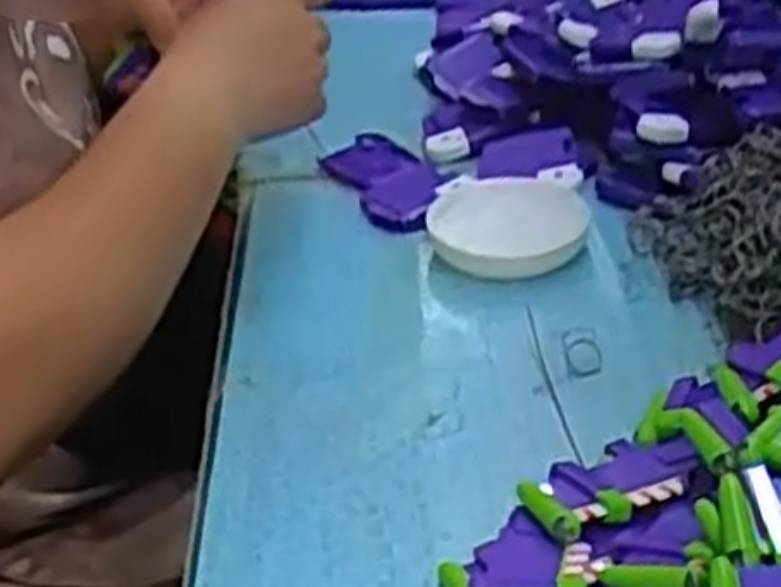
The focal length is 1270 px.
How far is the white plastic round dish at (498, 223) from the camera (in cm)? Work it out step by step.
Endpoints: (425, 226), (589, 226)
Actual size ~ 9.3 cm
Apparent size = 589 - 425 = 164 px
Distance = focal length * actual size / apparent size = 1270 * 9.3 / 164 = 72.0 cm
